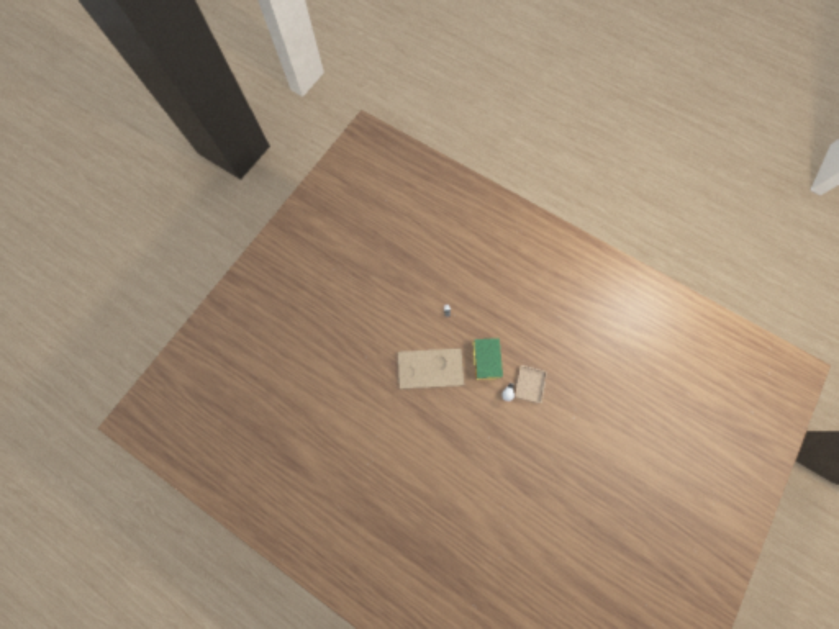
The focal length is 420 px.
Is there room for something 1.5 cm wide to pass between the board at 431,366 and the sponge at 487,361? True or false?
true

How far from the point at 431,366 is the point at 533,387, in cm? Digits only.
26.1

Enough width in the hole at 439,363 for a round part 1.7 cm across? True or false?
true

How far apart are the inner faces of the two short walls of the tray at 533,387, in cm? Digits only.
7.7

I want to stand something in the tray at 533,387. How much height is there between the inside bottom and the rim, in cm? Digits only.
0.8

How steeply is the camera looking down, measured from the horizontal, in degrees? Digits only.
74

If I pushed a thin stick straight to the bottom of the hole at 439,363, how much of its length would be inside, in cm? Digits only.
0.8

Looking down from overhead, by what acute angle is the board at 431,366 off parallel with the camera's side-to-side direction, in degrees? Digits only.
3

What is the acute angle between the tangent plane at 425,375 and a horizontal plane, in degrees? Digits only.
1

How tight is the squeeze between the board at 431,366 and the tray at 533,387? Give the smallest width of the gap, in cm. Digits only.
12.8

